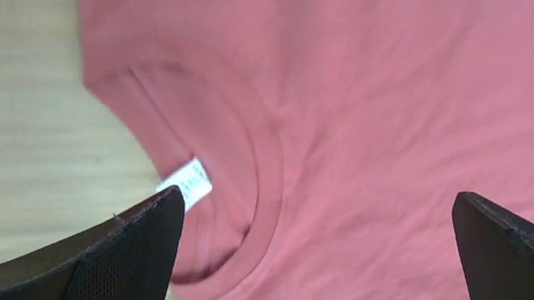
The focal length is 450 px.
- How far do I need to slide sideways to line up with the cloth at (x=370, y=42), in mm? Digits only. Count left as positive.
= -32
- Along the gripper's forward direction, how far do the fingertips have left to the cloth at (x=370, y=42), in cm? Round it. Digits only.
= 18
